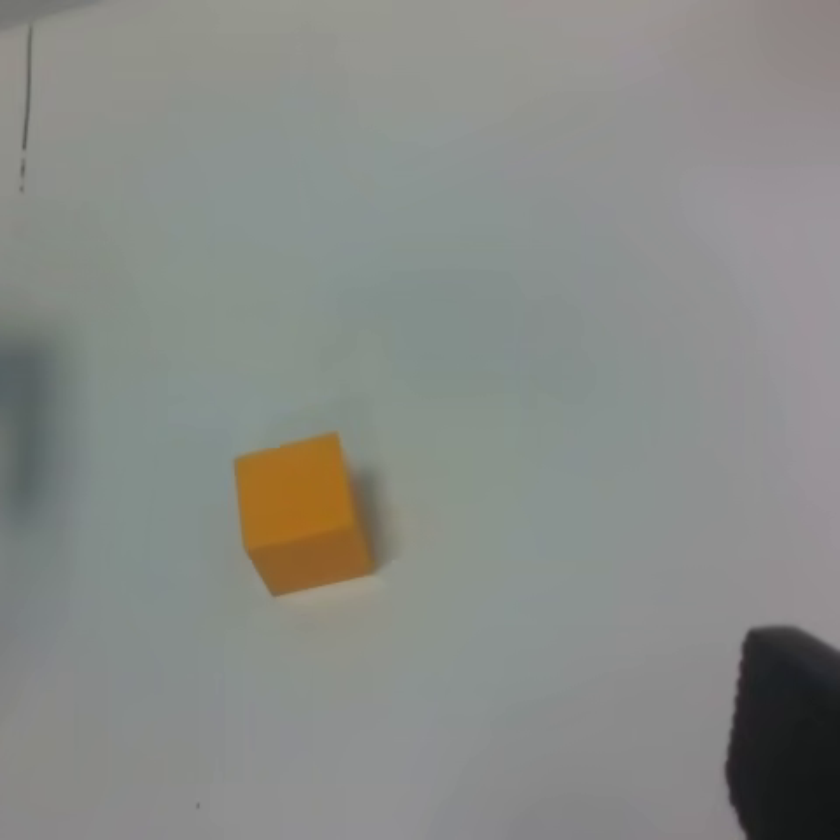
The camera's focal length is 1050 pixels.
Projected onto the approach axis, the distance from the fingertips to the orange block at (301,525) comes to 18.6 centimeters.
